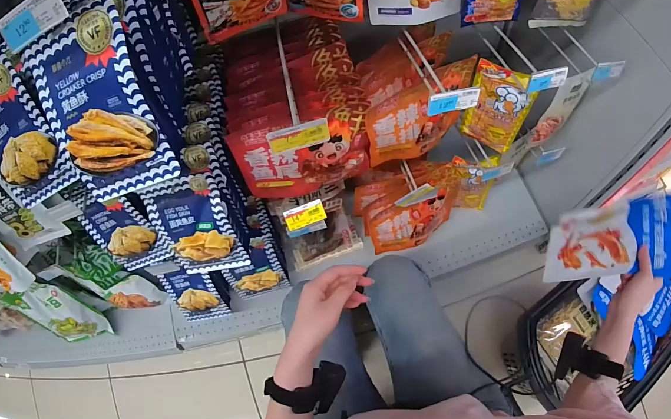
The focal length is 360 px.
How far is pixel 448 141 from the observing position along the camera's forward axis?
110.5 centimetres

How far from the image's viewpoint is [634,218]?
1.356ft

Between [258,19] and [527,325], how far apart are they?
2.606 feet

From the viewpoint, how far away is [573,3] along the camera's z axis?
0.479 metres

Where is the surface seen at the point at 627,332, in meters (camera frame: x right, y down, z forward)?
(0.364, 0.176, 0.336)

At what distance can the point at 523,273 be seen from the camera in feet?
3.307

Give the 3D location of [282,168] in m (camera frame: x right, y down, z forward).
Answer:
(-0.097, -0.074, 0.654)

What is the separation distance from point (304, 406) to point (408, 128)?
0.513 m

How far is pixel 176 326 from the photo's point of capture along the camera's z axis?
1.007 meters

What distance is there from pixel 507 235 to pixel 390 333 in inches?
23.61

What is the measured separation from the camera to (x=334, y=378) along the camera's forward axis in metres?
0.421

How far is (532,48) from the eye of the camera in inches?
31.47

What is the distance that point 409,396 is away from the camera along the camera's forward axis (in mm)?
557

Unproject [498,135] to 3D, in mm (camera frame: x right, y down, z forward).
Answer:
(363, -164, 739)

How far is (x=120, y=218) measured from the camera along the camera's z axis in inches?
24.16
